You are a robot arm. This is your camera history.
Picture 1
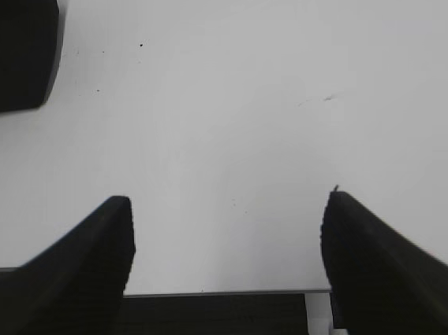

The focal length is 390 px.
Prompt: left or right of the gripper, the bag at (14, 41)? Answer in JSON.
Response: {"answer": "left"}

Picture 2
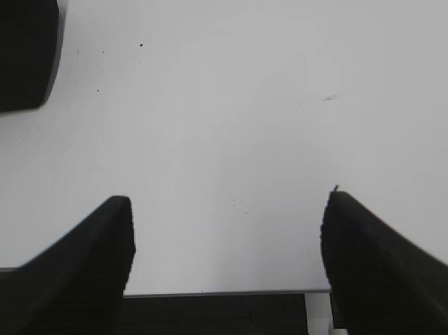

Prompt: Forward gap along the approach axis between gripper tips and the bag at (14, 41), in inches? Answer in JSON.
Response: {"answer_in": 11.6}

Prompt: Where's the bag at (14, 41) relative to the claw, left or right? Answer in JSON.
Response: {"answer": "left"}

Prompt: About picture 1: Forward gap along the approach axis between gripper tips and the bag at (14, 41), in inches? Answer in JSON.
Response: {"answer_in": 11.5}

